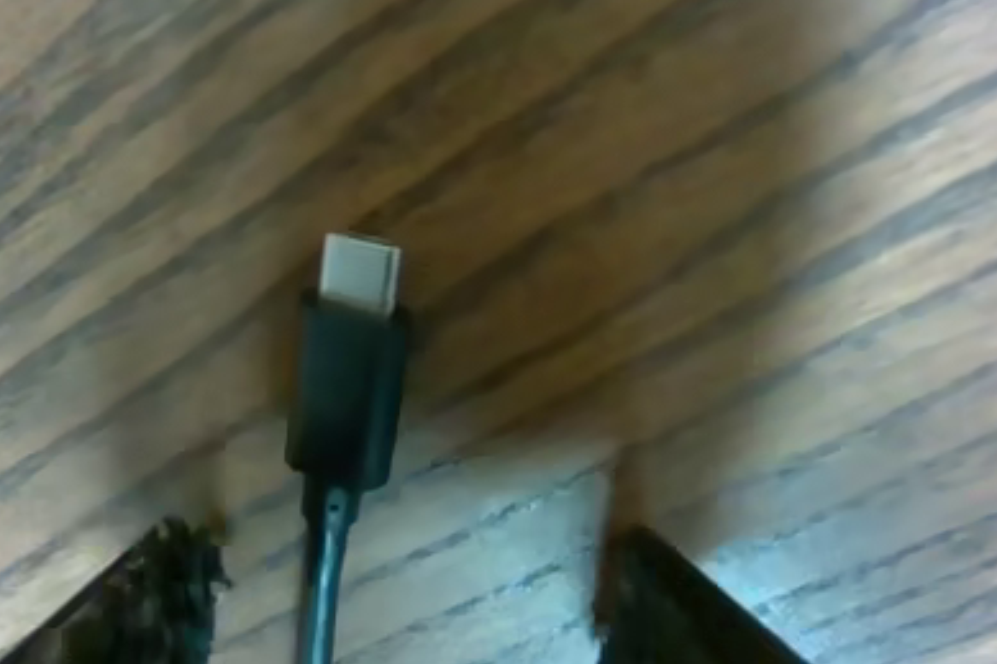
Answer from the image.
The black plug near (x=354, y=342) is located 2.9 cm from the end effector's fingertips.
